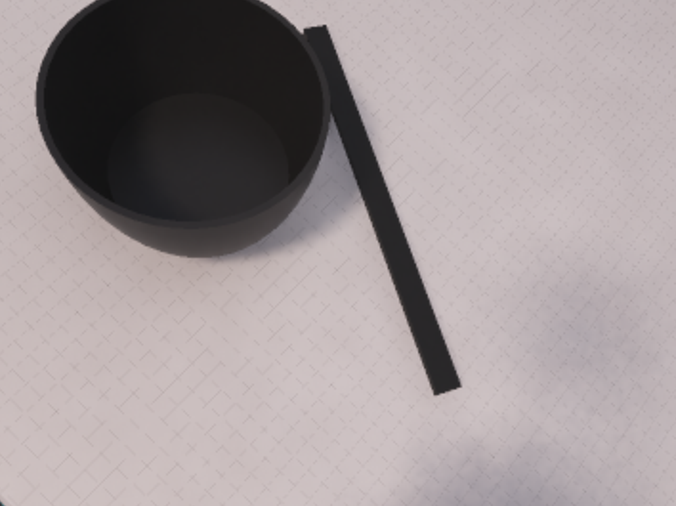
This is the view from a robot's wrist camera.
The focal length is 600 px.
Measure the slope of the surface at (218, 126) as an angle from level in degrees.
0°
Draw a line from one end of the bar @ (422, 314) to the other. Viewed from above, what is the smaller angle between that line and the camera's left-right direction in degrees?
72°
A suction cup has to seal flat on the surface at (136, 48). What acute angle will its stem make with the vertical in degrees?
80°
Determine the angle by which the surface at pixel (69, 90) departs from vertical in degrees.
6°
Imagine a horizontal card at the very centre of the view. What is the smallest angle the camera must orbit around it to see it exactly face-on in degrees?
23°
